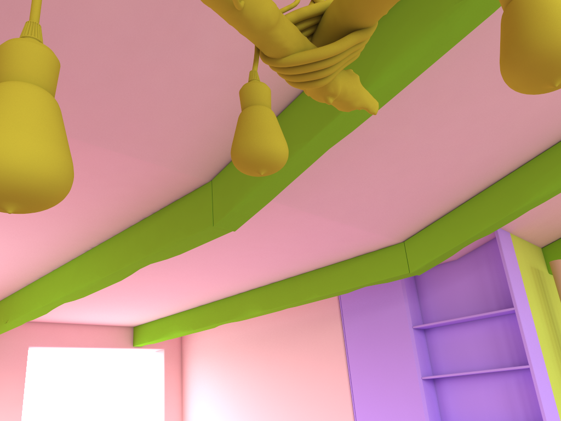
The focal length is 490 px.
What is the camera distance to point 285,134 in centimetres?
232

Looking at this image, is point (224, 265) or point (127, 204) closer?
point (127, 204)

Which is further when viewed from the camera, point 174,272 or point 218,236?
point 174,272

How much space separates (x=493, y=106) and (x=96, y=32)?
7.15 ft

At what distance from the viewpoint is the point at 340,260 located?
4444 millimetres

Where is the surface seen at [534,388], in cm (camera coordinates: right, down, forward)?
(214, 145, 409)

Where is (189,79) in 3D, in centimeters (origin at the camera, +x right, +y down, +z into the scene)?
(-39, -58, 207)

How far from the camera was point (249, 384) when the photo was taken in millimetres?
6116

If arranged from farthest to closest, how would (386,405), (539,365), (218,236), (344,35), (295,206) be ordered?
(386,405)
(539,365)
(295,206)
(218,236)
(344,35)

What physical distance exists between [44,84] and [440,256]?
3.70m

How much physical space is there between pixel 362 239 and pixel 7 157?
11.9 ft

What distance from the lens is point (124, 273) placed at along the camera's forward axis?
3290 millimetres

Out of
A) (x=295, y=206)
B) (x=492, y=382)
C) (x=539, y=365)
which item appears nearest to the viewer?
(x=295, y=206)

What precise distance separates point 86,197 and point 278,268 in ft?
7.11

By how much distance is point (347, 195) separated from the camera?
3219 mm

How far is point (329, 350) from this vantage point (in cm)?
536

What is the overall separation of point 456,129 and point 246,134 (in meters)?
2.41

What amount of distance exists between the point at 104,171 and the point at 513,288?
3457 mm

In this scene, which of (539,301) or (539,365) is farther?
(539,301)

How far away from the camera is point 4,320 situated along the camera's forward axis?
459 cm

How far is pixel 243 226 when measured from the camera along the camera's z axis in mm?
3397

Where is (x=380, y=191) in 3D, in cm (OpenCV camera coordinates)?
(68, -17, 329)

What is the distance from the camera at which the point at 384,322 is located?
4922 mm
